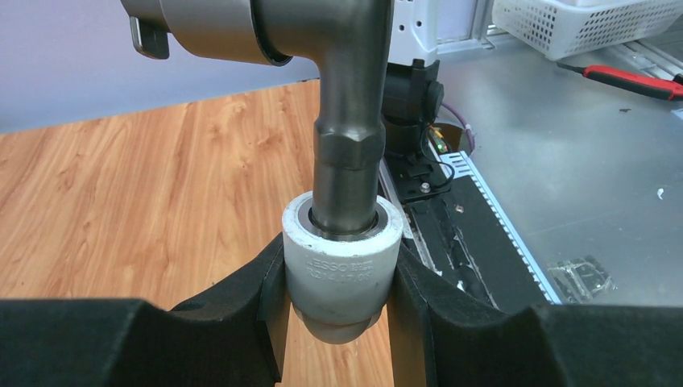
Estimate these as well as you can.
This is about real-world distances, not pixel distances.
The estimated distance from the point at x=607, y=135 to the point at x=275, y=203 is 19.4 inches.
The estimated distance from the point at x=123, y=144 to the point at x=243, y=208 is 11.0 inches.
The estimated distance from the point at x=416, y=266 to the point at x=64, y=252 is 19.9 inches.
Comparing how far the point at x=607, y=135 and the point at x=416, y=266 are from the camera, the farther is the point at x=607, y=135.
The point at x=64, y=252 lies at roughly 17.2 inches from the camera.
Looking through the camera, the point at x=275, y=203 is about 18.4 inches away.
From the lens, the point at x=123, y=144 is about 22.7 inches away.
